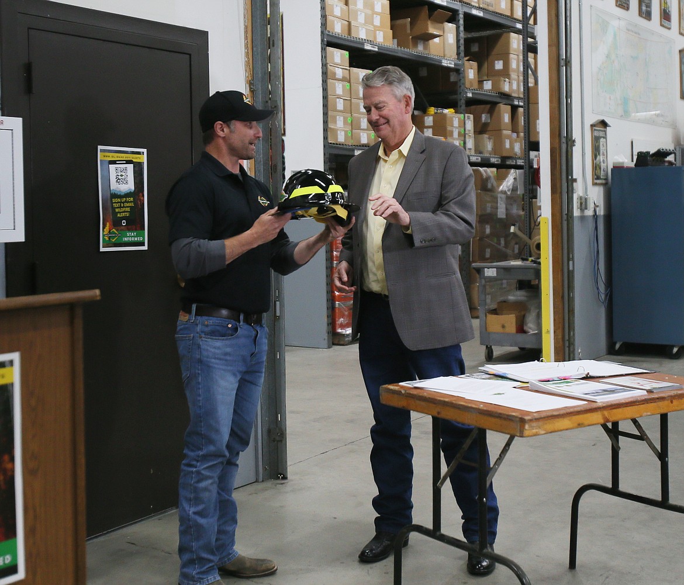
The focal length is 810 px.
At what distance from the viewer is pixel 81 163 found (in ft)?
9.43

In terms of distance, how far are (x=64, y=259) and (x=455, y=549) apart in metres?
1.71

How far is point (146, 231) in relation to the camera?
10.1ft

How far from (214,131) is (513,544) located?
175cm

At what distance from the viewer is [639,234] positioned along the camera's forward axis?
255 inches

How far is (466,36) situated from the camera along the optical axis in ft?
29.0

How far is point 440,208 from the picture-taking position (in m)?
2.64

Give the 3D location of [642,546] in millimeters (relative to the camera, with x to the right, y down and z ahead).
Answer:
(1048, 886, 2830)

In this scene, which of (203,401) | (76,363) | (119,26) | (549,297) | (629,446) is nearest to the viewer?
(76,363)

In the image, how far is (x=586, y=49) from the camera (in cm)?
616

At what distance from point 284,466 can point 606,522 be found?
55.0 inches

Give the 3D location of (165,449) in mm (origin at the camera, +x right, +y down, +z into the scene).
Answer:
(-702, 627, 3236)

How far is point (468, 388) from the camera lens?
215cm

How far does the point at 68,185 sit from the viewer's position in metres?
2.84

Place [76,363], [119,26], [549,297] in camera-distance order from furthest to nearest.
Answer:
[549,297]
[119,26]
[76,363]

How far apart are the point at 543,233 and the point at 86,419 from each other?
12.2 ft

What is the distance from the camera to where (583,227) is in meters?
6.18

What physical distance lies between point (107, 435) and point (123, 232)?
756 mm

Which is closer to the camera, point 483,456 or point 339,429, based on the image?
point 483,456

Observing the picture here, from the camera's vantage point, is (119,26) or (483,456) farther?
(119,26)

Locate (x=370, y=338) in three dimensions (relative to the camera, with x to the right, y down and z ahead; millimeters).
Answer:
(99, 159, 2791)

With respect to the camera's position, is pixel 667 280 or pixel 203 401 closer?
pixel 203 401

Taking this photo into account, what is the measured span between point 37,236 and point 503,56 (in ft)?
23.9
